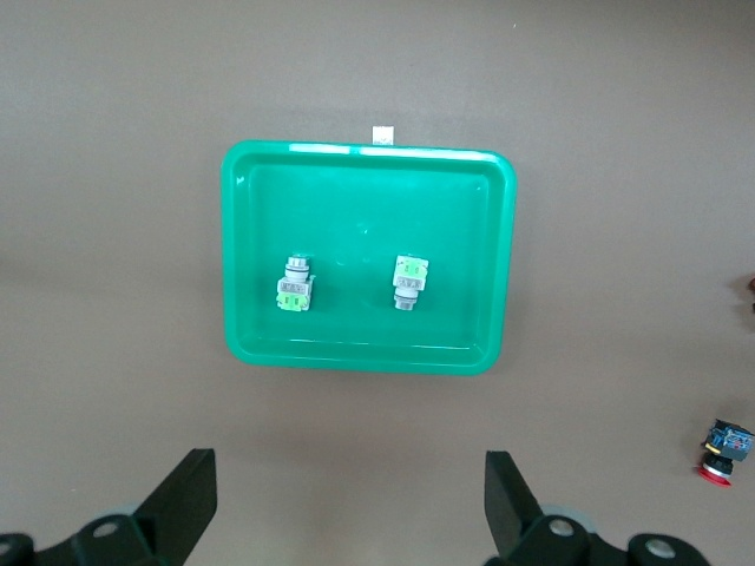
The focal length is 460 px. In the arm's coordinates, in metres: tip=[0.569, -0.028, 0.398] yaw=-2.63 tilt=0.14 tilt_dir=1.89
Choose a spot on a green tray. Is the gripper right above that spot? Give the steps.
Green tray: pixel (339, 205)
Where the gripper would land: (381, 265)
Offset right in the picture ≈ -0.049 m
Offset up in the picture ≈ 0.072 m
Picture right, in the arm's axes = (cos(yaw), sin(yaw)) = (cos(-2.63), sin(-2.63)) = (-0.872, -0.490)
Picture up, in the arm's axes = (-sin(yaw), cos(yaw)) = (0.490, -0.872)
Move = offset right × picture right + offset up × picture up = -0.049 × (-0.872, -0.490) + 0.072 × (0.490, -0.872) = (0.078, -0.039) m
Target = tip + move = (0.569, -0.028) + (0.078, -0.039) = (0.647, -0.067) m
Length of the move = √(0.078² + (-0.039)²) = 0.087 m
Lined up (within 0.02 m)? 0.087 ≥ 0.02, so no
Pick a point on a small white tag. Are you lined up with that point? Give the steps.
Small white tag: pixel (381, 132)
Where the gripper would land: (381, 265)
Offset right in the picture ≈ 0.003 m
Offset up in the picture ≈ 0.155 m
Picture right, in the arm's axes = (cos(yaw), sin(yaw)) = (cos(-2.63), sin(-2.63)) = (-0.872, -0.490)
Picture up, in the arm's axes = (-sin(yaw), cos(yaw)) = (0.490, -0.872)
Move = offset right × picture right + offset up × picture up = 0.003 × (-0.872, -0.490) + 0.155 × (0.490, -0.872) = (0.073, -0.137) m
Target = tip + move = (0.569, -0.028) + (0.073, -0.137) = (0.642, -0.165) m
Length of the move = √(0.073² + (-0.137)²) = 0.155 m
Lined up (within 0.02 m)? 0.155 ≥ 0.02, so no
